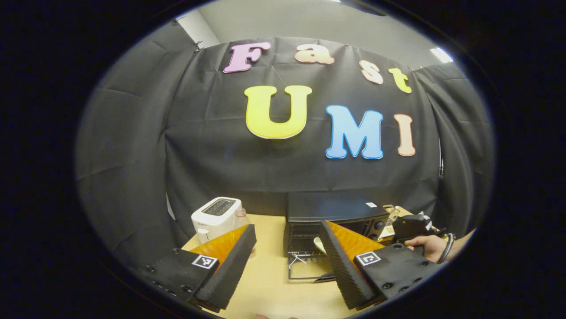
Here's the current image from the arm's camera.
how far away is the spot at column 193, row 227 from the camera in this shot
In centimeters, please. 71.0 centimetres
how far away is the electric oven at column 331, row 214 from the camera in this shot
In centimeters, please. 40.1 centimetres
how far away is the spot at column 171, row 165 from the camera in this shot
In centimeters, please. 62.3 centimetres
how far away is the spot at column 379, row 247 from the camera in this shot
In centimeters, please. 7.3 centimetres
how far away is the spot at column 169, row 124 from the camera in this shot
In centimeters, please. 59.3 centimetres
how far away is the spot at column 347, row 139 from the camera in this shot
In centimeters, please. 68.9 centimetres
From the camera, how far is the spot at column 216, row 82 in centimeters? 63.3 centimetres
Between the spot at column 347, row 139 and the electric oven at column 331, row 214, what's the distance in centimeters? 47.3 centimetres
